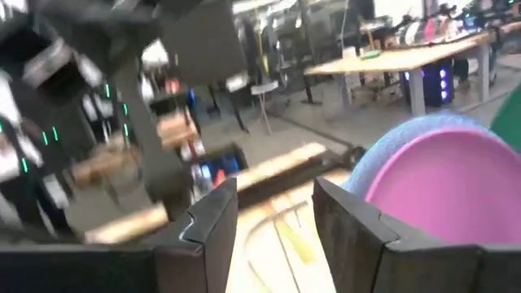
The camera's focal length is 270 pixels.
lateral delta fingertips to the purple plate located at x=440, y=191
(Unit: cm)
=> 13.7 cm to the right.
How far is the purple plate located at x=440, y=191 from me, looking through this camera (cm)?
=> About 21.5 cm.
